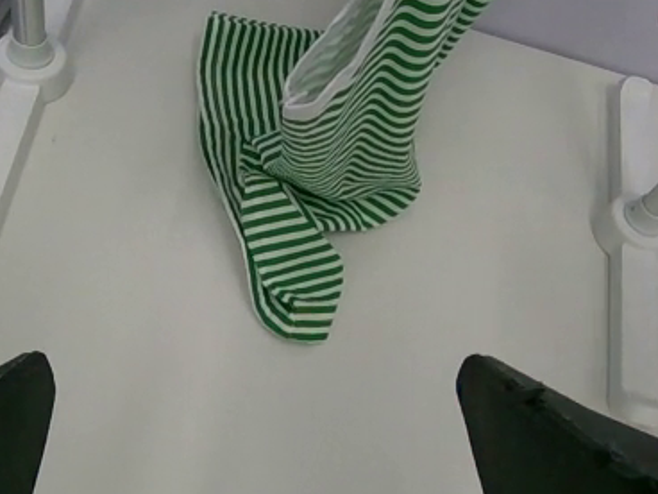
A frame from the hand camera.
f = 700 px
what is distance of the spot at (117, 170) to the camera
Roughly is fine. Tell me briefly.
Answer: It's roughly 53 centimeters from the lens.
Depth ordering question: the spot at (122, 49) in front of the spot at (564, 421) relative to the camera?
Answer: no
is the spot at (194, 49) behind the spot at (328, 416) depth-wise
Answer: yes
From this vantage point, how far off is the spot at (392, 437)? Roughly is fine. Tell me briefly.
Answer: It's about 47 centimeters away.
